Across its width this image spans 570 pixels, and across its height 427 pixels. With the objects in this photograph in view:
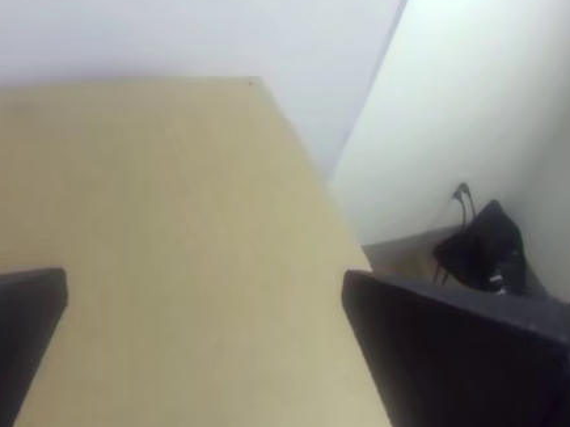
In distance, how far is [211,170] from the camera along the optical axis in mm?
453

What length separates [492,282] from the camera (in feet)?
4.885

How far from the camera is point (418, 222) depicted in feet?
4.756

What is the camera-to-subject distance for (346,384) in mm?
346

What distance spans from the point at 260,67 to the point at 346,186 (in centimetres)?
46.8

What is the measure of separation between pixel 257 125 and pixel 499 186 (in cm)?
129.8

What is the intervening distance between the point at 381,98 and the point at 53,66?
641 mm

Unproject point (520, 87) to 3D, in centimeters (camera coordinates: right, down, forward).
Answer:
(66.1, -32.1, 108.2)

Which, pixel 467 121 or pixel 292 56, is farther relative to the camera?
pixel 467 121

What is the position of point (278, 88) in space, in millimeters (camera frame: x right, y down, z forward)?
(-9, -221, 781)

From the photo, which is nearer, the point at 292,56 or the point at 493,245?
the point at 292,56

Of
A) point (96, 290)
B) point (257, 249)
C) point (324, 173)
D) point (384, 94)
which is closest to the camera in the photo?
point (96, 290)

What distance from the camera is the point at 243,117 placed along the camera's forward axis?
520mm

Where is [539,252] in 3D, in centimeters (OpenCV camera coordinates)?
(100.8, 17.3, 156.9)

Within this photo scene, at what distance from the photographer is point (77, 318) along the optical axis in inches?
12.45

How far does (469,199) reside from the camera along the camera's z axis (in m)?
1.442

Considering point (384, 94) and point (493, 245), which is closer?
point (384, 94)

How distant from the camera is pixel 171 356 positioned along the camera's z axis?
32.2cm

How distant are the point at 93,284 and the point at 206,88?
301mm

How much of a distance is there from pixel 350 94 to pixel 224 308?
61.6 cm

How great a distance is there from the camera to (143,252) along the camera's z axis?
0.372 metres

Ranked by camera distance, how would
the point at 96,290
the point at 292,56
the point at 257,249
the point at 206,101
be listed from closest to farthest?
the point at 96,290 → the point at 257,249 → the point at 206,101 → the point at 292,56

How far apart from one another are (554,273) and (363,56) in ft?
4.185
